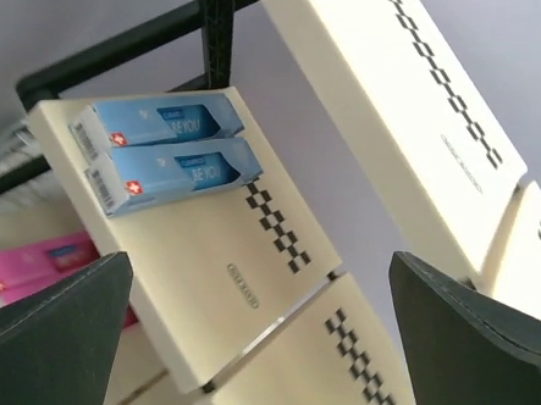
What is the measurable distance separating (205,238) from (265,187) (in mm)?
117

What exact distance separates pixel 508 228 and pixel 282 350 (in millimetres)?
202

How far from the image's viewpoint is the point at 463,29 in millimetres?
414

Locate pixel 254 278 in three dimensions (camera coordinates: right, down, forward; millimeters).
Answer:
(-13, 66, 412)

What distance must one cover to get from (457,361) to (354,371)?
384 mm

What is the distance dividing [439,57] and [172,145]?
21.8 centimetres

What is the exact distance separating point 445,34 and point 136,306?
34.5cm

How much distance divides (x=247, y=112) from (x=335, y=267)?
0.635 ft

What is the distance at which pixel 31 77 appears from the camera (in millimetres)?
351

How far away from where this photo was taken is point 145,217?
0.36m

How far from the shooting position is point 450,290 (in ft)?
0.34

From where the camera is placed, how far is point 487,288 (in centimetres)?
20.4

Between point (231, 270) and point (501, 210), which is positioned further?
point (231, 270)

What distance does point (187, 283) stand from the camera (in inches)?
13.97

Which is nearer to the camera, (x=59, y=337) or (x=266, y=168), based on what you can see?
(x=59, y=337)

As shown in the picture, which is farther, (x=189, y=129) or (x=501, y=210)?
(x=189, y=129)

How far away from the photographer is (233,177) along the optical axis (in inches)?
16.67

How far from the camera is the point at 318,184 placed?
0.59 meters

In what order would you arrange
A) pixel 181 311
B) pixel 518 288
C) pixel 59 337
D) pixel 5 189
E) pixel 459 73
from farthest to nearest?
1. pixel 5 189
2. pixel 459 73
3. pixel 181 311
4. pixel 518 288
5. pixel 59 337

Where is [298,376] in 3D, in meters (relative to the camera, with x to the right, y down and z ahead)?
(0.023, 0.143, 0.393)

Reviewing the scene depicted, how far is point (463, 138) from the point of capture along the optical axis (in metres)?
0.31

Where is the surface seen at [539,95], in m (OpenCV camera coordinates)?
(0.237, -0.094, 0.415)

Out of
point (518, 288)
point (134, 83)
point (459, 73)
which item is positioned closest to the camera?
point (518, 288)
